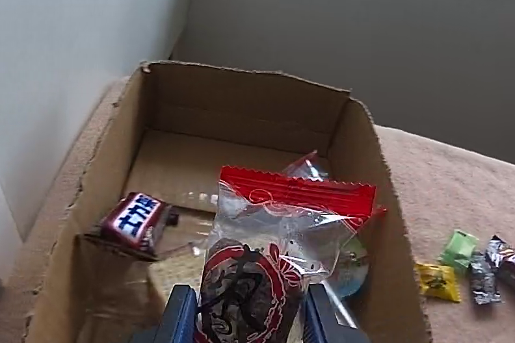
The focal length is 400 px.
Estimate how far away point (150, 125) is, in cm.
30.6
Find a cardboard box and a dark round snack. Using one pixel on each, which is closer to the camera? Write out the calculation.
Cardboard box: at (182, 119), depth ≈ 30.4 cm
Dark round snack: at (250, 293), depth ≈ 11.7 cm
Depths: 11.7 < 30.4
Answer: dark round snack
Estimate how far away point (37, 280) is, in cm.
21.1
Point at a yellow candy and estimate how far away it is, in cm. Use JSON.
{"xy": [438, 281], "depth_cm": 25.2}
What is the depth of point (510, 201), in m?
0.35
